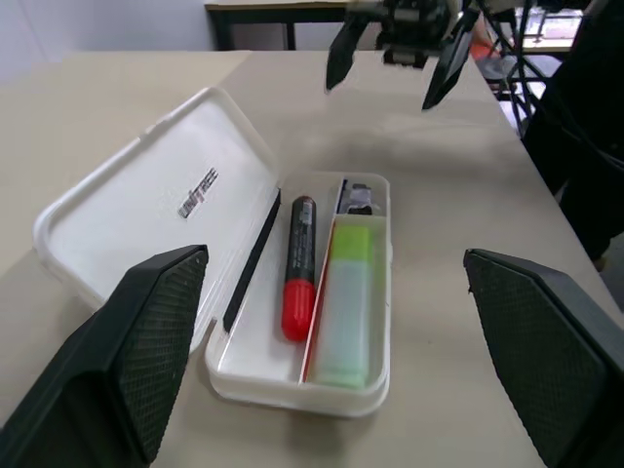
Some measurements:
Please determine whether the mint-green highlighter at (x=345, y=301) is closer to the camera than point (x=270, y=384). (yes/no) no
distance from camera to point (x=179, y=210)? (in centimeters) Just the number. 19.9
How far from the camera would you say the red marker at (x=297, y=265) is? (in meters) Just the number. 0.227
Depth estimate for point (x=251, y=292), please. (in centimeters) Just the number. 22.5
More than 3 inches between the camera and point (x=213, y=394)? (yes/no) yes
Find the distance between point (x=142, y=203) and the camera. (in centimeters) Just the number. 18.2
